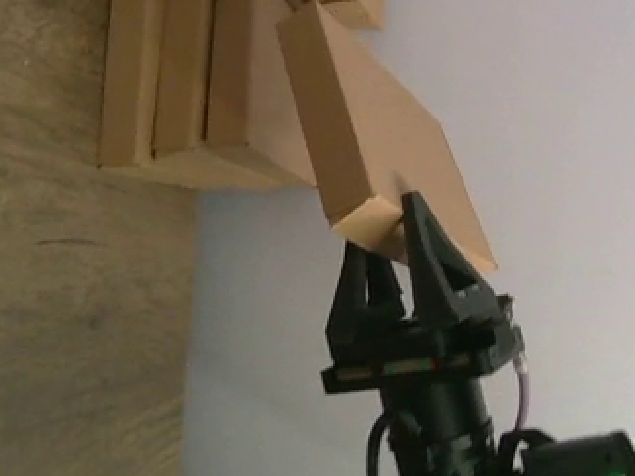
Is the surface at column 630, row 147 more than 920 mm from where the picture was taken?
no
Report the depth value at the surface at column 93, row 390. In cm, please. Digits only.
55.0
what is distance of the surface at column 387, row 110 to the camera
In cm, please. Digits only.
48.4
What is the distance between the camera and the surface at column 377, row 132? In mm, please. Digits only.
448
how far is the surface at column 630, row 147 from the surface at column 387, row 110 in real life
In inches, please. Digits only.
11.6
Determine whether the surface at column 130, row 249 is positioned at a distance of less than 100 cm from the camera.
yes
